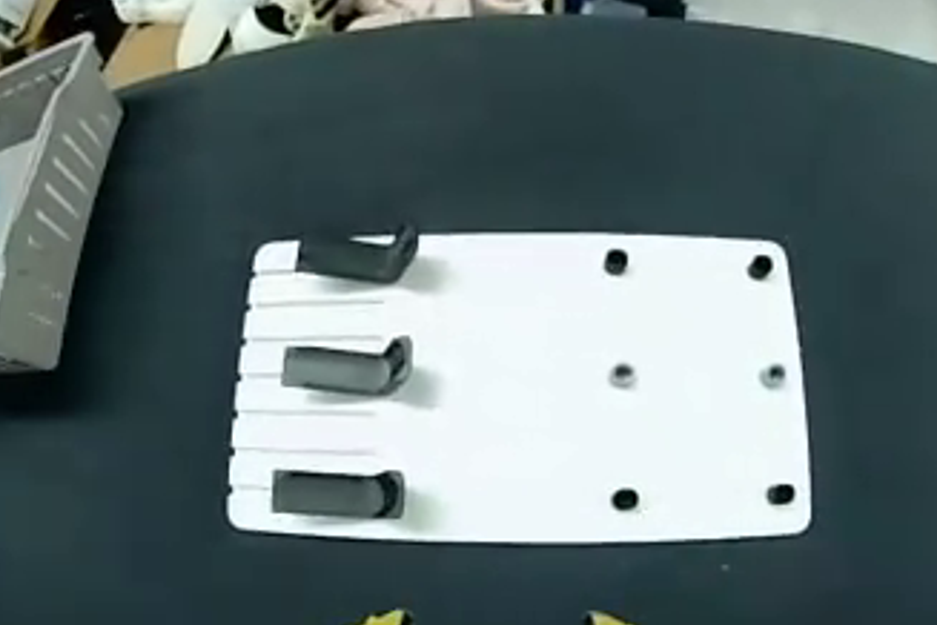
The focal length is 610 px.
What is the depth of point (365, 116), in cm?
35.1
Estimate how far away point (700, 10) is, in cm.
130.3
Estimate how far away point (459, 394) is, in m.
0.298
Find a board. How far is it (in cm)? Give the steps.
Pixel: (517, 388)
Edges: (520, 233), (520, 543)
Apparent size = 543 - 233 = 310 px
Real size ~ 16.0 cm
Depth = focal length * real size / apparent size = 610 * 16.0 / 310 = 31.5 cm
